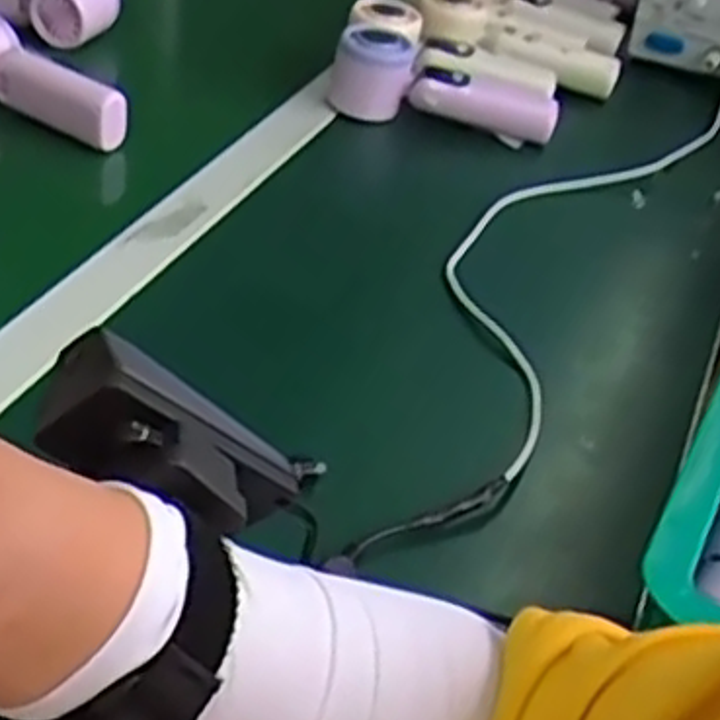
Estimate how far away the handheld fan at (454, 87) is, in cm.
84.5
